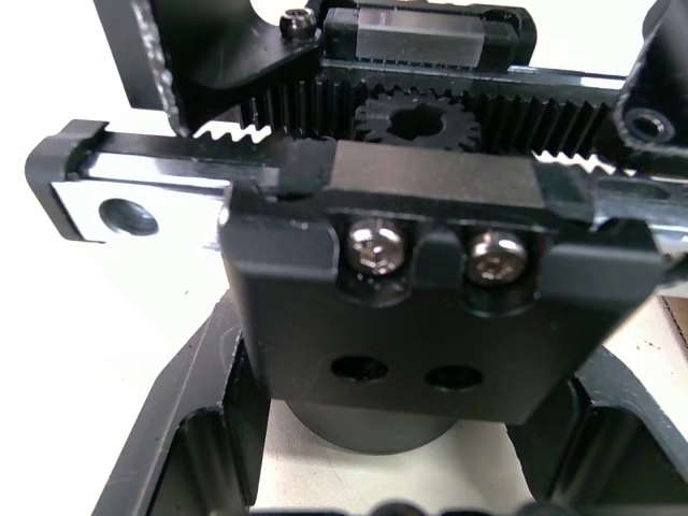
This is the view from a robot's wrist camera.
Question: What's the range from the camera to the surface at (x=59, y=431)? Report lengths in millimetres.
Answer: 83 millimetres

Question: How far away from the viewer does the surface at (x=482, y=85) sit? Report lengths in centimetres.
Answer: 6.2 centimetres

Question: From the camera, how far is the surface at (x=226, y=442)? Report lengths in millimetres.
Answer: 61 millimetres

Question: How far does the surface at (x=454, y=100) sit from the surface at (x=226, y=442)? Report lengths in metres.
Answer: 0.059 metres

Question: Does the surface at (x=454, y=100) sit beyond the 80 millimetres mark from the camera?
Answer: Nope

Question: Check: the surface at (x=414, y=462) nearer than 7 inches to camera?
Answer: Yep

